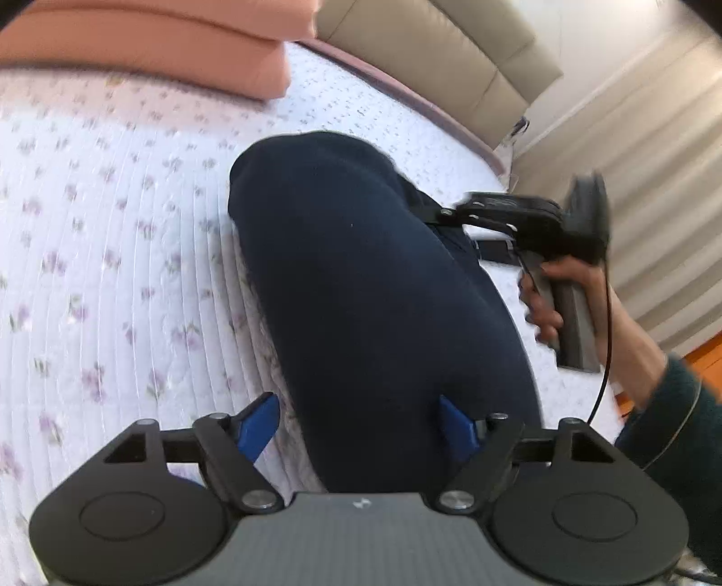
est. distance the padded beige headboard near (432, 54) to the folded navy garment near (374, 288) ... 43 in
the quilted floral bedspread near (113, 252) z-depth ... 7 in
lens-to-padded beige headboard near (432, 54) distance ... 33 in
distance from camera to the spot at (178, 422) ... 6 in
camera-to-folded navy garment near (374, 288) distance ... 6 in
